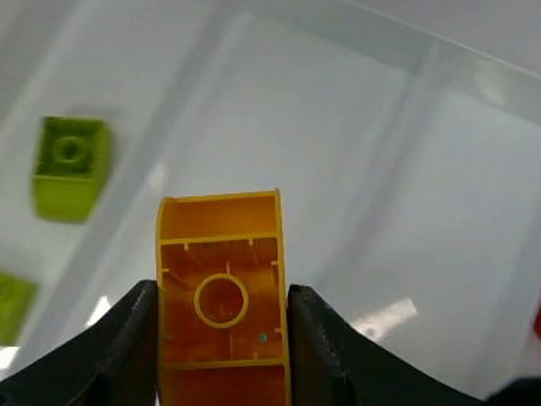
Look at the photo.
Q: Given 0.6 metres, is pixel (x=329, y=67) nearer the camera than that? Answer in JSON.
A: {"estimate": true}
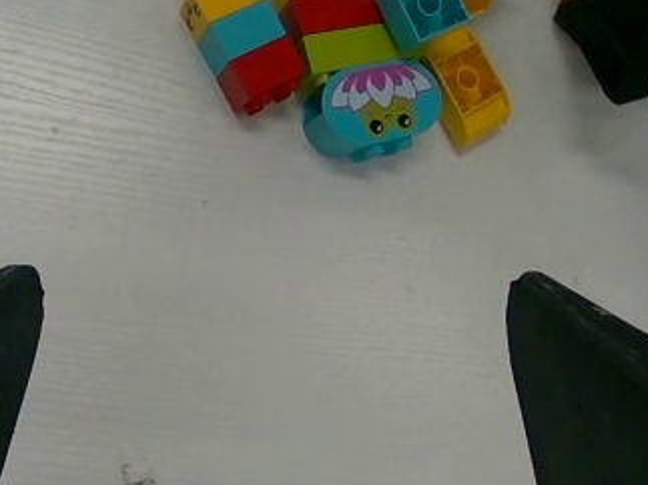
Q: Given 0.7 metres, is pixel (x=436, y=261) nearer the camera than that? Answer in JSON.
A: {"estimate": true}
